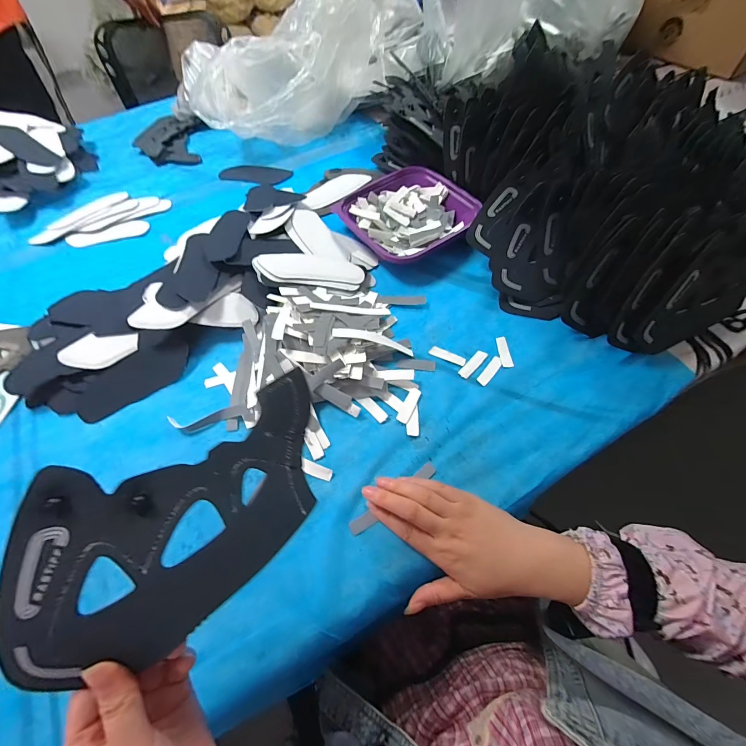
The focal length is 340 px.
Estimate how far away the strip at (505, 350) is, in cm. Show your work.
Edges: (499, 337), (508, 368)
Physical size ~ 4.2 cm
Apparent size = sqrt((508 - 499)**2 + (368 - 337)**2) = 32 px
Depth = focal length * physical size / apparent size = 340 * 4.2 / 32 = 44.6 cm
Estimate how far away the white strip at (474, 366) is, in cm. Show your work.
Edges: (460, 376), (485, 352)
Physical size ~ 4.4 cm
Apparent size = sqrt((485 - 460)**2 + (376 - 352)**2) = 35 px
Depth = focal length * physical size / apparent size = 340 * 4.4 / 35 = 42.7 cm
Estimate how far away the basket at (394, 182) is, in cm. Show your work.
Edges: (331, 211), (480, 204)
Physical size ~ 23.8 cm
Apparent size = sqrt((480 - 331)**2 + (211 - 204)**2) = 149 px
Depth = focal length * physical size / apparent size = 340 * 23.8 / 149 = 54.3 cm
